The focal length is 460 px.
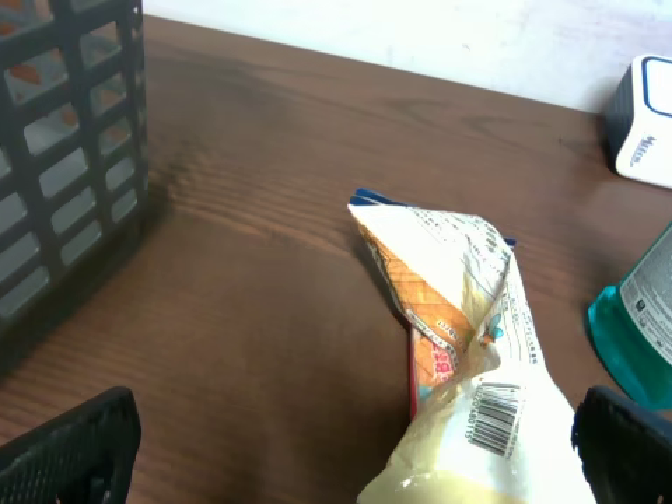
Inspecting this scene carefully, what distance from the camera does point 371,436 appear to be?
23.1 cm

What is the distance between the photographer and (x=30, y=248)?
213mm

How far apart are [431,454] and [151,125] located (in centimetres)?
37.2

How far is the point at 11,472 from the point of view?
6.6 centimetres

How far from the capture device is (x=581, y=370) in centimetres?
27.6

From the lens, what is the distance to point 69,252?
236 mm

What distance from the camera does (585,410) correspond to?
0.086 metres

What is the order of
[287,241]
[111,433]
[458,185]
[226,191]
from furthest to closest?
1. [458,185]
2. [226,191]
3. [287,241]
4. [111,433]

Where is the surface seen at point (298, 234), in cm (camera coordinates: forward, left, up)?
(33.2, 2.6, 1.3)

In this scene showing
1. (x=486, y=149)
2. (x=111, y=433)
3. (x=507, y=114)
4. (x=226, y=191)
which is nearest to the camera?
(x=111, y=433)

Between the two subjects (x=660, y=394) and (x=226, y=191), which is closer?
(x=660, y=394)

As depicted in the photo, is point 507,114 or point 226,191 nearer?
point 226,191

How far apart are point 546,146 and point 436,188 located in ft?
0.552

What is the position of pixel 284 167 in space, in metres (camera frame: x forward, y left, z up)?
(0.388, 0.043, 0.072)

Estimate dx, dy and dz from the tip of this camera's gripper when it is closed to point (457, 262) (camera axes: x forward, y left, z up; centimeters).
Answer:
(13.3, -5.9, 2.9)

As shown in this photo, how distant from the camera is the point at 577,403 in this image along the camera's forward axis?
0.851ft

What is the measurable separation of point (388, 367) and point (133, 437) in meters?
0.181

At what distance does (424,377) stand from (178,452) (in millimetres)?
131

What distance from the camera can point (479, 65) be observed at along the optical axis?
1.797ft

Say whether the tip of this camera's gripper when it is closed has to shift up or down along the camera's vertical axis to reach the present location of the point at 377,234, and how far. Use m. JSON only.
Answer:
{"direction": "up", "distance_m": 0.044}

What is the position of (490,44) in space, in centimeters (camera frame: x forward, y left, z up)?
(52.9, -18.4, 24.6)

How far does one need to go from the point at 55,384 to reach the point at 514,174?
394 millimetres

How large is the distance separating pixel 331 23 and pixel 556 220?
1.195 feet

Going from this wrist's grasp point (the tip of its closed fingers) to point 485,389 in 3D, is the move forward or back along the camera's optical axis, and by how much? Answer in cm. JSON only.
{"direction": "forward", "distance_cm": 6.3}

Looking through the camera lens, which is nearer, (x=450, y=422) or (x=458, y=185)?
(x=450, y=422)

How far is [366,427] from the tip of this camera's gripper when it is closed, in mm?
151

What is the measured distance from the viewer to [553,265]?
34.2 cm
